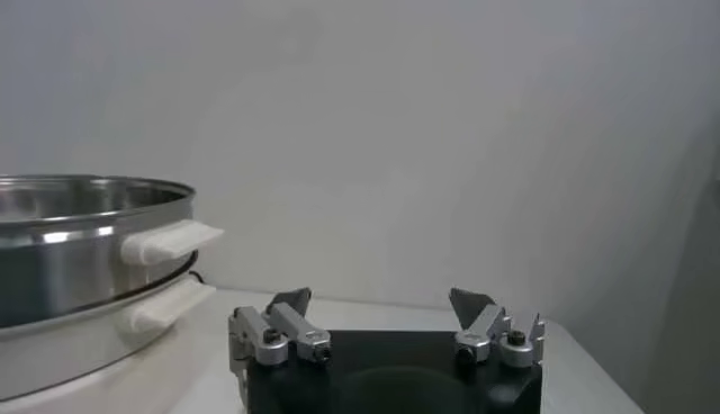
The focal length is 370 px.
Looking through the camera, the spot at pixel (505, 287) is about 63.9 cm away.
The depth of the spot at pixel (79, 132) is 67.4 cm.
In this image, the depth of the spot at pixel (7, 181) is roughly 43.7 cm.
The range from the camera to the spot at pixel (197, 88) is 64.0 cm.
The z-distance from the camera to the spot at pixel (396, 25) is 58.6 cm.
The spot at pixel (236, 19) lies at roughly 61.5 cm from the camera.
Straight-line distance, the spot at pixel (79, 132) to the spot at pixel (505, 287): 82.1 cm.
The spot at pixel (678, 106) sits 55.7 cm from the camera.
